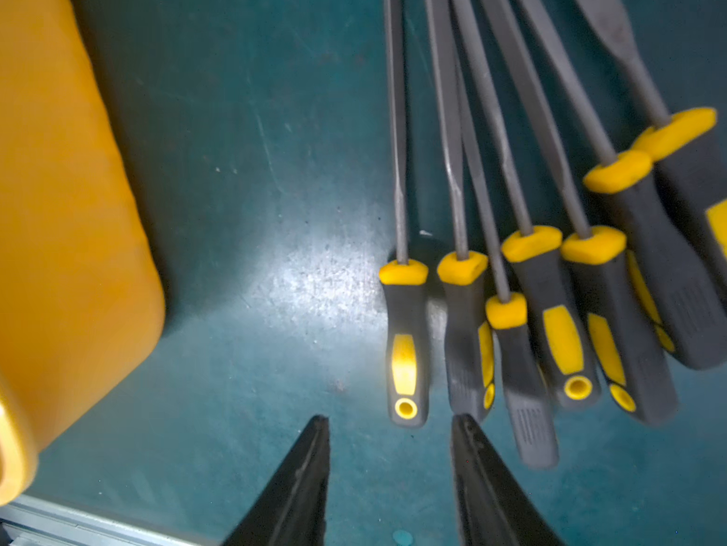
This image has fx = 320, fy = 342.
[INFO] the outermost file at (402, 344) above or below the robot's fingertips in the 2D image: above
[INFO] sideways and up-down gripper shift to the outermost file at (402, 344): right 0.9 centimetres, up 1.3 centimetres
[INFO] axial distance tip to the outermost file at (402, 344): 2.6 centimetres
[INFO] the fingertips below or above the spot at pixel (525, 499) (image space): above
